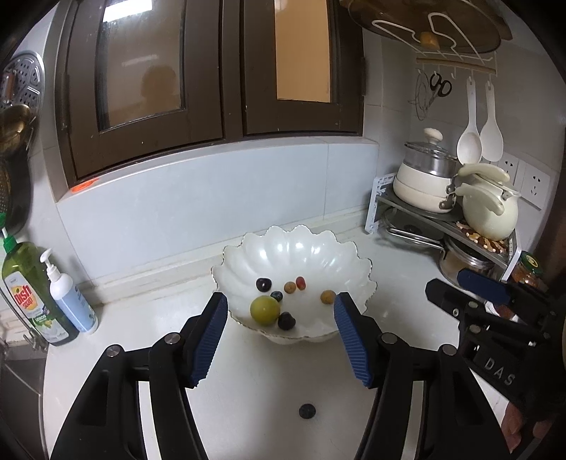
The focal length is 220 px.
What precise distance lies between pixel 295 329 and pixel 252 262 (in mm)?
176

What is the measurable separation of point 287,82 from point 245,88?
0.363 ft

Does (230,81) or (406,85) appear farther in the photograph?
(406,85)

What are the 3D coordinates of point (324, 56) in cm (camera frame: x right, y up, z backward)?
(11.3, 47.5, -40.7)

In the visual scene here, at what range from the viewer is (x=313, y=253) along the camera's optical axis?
0.468m

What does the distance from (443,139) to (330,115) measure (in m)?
0.304

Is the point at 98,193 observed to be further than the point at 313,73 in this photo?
No

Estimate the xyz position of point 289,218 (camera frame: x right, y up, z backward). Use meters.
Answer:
(0.022, 0.051, -0.508)

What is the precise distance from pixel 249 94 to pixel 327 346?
50.1 centimetres

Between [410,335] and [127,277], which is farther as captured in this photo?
[127,277]

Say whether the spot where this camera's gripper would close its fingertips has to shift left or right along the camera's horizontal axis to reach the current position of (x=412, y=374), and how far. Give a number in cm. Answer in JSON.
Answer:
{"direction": "right", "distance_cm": 4.4}

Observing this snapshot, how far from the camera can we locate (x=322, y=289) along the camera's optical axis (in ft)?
1.336

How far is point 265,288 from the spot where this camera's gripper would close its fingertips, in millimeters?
271

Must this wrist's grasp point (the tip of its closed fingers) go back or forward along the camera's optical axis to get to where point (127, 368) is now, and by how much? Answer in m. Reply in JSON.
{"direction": "back", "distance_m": 0.075}

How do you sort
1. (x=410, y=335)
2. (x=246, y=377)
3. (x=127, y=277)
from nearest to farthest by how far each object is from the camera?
(x=246, y=377) < (x=410, y=335) < (x=127, y=277)

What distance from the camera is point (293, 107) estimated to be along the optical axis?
437mm

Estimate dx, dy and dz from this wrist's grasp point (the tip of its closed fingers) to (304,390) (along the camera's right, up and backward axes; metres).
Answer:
(0.033, -0.175, -0.119)

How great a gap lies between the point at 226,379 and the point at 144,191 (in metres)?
0.340

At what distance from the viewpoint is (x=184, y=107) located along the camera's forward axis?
1.121 feet

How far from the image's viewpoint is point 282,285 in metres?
0.421

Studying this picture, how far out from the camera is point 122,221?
0.329 meters

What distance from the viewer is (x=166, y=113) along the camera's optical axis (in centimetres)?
33.1

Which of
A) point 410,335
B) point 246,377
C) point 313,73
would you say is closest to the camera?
point 246,377

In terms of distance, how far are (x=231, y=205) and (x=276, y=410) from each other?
1.216 feet

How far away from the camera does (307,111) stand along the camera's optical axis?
18.05 inches

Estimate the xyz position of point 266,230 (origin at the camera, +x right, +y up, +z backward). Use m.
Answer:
(-0.033, 0.022, -0.495)

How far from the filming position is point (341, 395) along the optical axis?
23.7 cm
